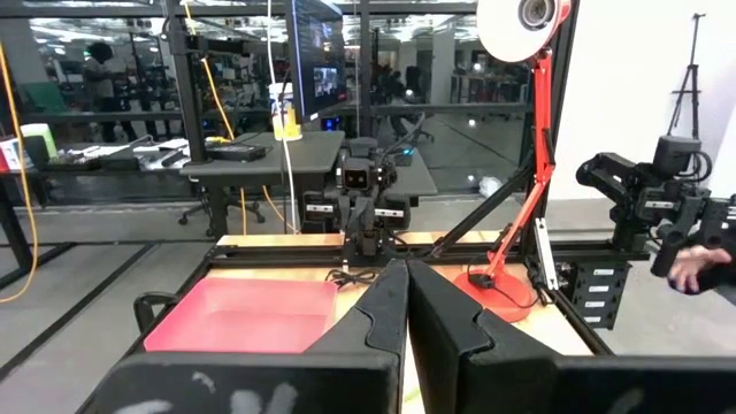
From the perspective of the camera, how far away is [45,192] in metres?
3.234

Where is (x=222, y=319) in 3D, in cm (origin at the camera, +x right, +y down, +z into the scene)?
(-27.0, 19.7, 67.1)

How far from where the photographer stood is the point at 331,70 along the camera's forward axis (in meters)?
1.204

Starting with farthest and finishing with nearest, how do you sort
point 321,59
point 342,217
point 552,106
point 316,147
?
point 316,147 > point 321,59 > point 552,106 > point 342,217

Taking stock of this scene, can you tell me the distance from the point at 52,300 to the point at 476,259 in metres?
2.406

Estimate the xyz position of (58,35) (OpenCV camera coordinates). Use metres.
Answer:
(-2.532, -1.417, 2.977)

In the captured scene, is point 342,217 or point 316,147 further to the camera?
point 316,147

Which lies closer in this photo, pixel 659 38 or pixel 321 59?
pixel 321 59

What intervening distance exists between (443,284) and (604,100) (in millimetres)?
3414

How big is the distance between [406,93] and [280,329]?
301.1 centimetres

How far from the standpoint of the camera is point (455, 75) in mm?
3326

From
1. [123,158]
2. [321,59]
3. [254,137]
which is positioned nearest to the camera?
[321,59]

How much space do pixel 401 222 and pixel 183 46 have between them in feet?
2.693

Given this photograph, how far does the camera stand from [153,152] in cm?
206.5

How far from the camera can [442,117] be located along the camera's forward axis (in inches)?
135.62

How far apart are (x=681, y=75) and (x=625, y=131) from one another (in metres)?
0.533

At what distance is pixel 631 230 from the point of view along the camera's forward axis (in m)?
0.818

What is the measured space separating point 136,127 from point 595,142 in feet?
12.575

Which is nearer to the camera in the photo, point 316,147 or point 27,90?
point 316,147

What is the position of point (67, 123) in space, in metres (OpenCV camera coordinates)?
(-2.590, -0.739, 3.133)

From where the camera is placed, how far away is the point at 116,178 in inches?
128.83

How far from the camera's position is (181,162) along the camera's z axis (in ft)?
6.112

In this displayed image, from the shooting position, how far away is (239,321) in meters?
0.665
